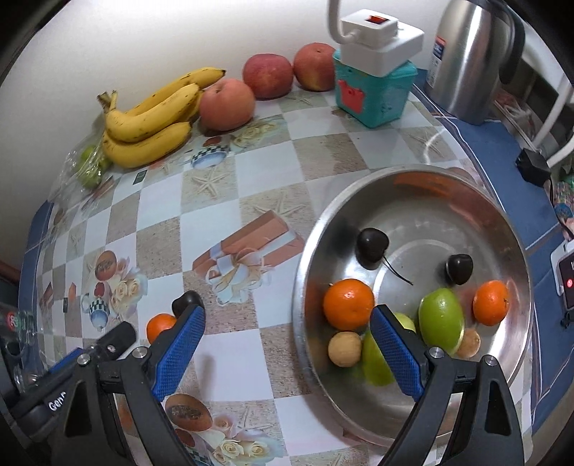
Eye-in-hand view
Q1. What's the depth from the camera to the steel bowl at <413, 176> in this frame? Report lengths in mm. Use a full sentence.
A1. The estimated depth of the steel bowl at <413, 176> from the camera is 159 mm.

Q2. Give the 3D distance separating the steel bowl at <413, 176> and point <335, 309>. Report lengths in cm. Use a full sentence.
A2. The straight-line distance between the steel bowl at <413, 176> and point <335, 309> is 12.9 cm.

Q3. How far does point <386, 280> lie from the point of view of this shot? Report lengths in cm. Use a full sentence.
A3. Along the camera's viewing axis, point <386, 280> is 16.2 cm out.

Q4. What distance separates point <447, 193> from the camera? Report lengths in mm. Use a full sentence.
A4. Looking through the camera, point <447, 193> is about 159 mm away.

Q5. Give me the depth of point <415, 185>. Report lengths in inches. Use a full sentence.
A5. The distance between the lens and point <415, 185> is 6.4 in.

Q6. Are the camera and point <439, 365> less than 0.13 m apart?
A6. Yes.

